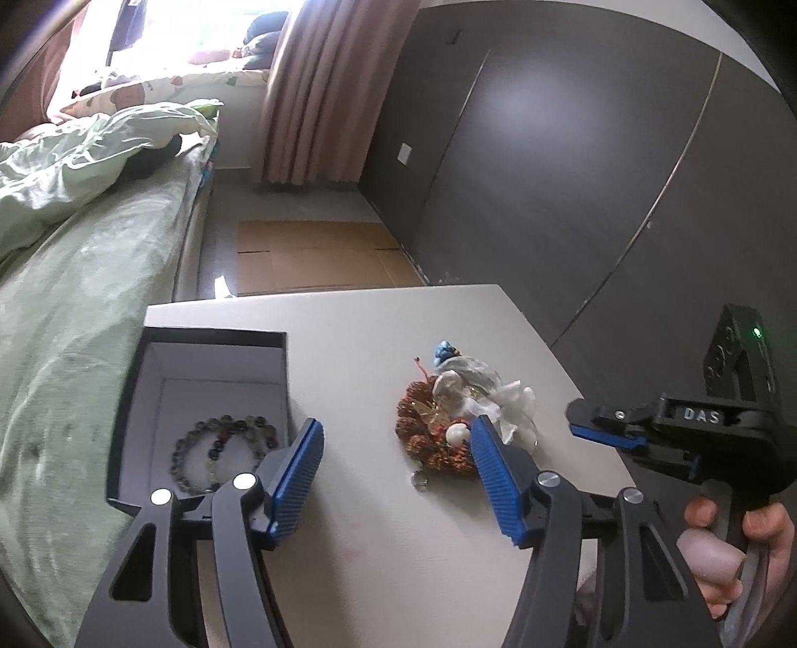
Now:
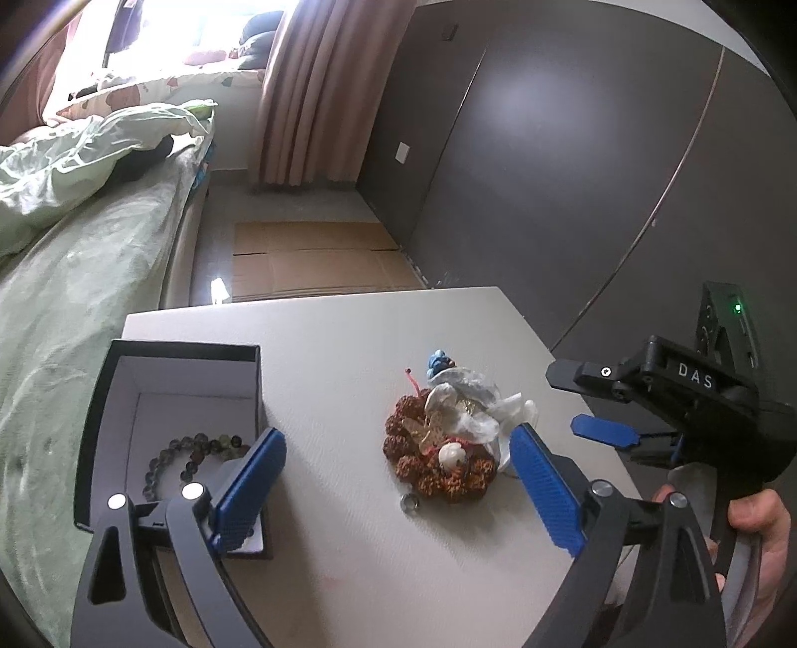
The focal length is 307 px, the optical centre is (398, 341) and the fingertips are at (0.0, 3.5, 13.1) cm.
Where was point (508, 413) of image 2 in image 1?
[508, 398]
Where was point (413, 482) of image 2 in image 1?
[423, 459]
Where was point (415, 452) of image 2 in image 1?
[425, 432]
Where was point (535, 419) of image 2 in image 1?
[533, 405]
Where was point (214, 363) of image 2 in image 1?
[242, 349]
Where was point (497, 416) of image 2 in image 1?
[498, 401]
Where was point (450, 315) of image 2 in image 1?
[454, 311]
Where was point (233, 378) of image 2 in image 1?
[259, 363]
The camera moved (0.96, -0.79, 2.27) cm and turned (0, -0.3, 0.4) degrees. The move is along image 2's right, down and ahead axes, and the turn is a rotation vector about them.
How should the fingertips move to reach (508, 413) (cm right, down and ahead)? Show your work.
In image 1: (508, 398)
Lens distortion: small
Corrected for the turn = (508, 398) rotated by (0, 0.3, -0.4) degrees = (510, 397)
Parallax in y = 397 - 413 = -16 px
Pixels from centre = 397 - 341 = 56 px
Depth = (focal length · move down - pixels from centre · move ahead) / parallax = (307 · (-0.79) - 56 · 2.27) / (-16) = (-242.53 - 127.12) / (-16) = -369.65 / (-16) = 23.1 cm
Right of the camera ≈ 8.8 cm
Down from the camera ≈ 5.8 cm
Offset = (right, down, depth) - fingertips = (8.8, 5.8, 23.1) - (0.0, 3.5, 13.1) = (8.8, 2.3, 10.0) cm
If I closed now, would that point be between the fingertips? no
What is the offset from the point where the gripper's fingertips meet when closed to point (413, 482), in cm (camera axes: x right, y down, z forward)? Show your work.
In image 1: (423, 459)
Lens distortion: too large to triangulate
Estimated depth ≈ 18.6 cm
Right of the camera ≈ 0.9 cm
Down from the camera ≈ 9.2 cm
Offset = (right, down, depth) - fingertips = (0.9, 9.2, 18.6) - (0.0, 3.5, 13.1) = (0.9, 5.7, 5.5) cm
If I closed now, would that point be between the fingertips? no
